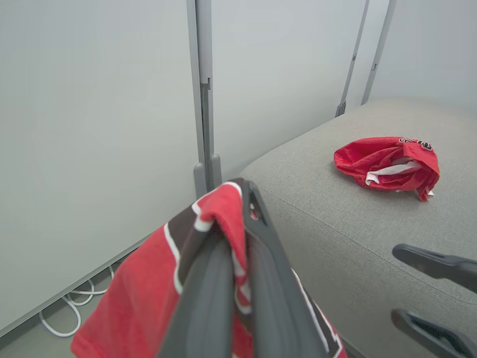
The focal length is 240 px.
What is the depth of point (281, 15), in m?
0.816
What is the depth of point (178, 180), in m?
0.752
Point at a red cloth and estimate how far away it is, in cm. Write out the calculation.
Pixel: (371, 154)
Edge pixels: (381, 190), (393, 136)
Apparent size = sqrt((393 - 381)^2 + (190 - 136)^2) = 55 px
Physical size: about 10.3 cm
Distance = focal length * physical size / apparent size = 240 * 10.3 / 55 = 44.9 cm
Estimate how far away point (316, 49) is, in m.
1.071
